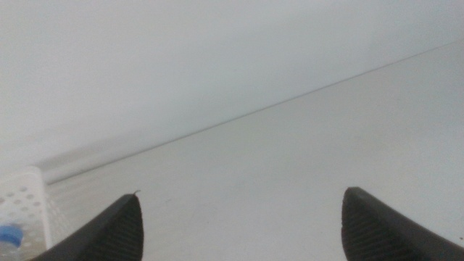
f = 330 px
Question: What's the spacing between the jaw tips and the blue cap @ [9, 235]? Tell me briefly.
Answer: My estimate: 0.435 metres.

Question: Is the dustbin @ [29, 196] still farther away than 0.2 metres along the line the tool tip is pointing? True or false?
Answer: true

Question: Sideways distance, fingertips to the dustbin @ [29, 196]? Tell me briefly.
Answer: 0.254 metres left or so.

